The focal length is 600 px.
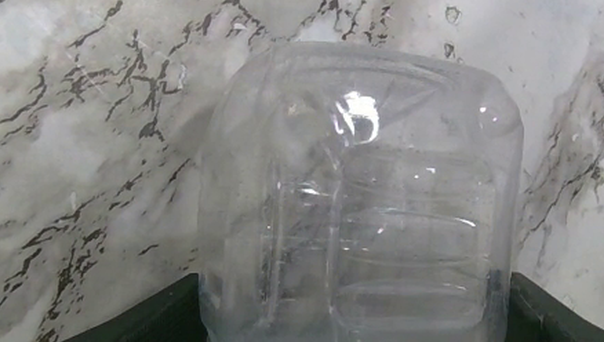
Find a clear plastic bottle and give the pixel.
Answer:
(360, 219)

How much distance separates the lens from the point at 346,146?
12.2 centimetres

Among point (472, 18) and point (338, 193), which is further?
point (472, 18)

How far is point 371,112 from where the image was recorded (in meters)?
0.12

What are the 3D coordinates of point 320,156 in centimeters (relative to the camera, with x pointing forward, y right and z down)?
(12.0, 0.4, -0.3)

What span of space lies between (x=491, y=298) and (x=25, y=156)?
0.357 feet

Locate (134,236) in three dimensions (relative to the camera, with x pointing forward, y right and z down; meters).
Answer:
(0.152, -0.040, 0.016)

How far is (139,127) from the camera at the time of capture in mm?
154

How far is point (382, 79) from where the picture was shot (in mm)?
129

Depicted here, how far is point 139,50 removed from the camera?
0.15 meters

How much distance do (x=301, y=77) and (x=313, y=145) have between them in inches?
0.61

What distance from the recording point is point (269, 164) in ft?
0.39

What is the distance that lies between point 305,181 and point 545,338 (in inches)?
2.10

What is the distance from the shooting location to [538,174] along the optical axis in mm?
207

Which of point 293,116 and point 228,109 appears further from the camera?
point 228,109

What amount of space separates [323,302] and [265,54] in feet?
0.26

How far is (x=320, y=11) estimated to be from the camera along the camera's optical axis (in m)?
0.17

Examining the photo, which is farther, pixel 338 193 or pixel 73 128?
pixel 73 128
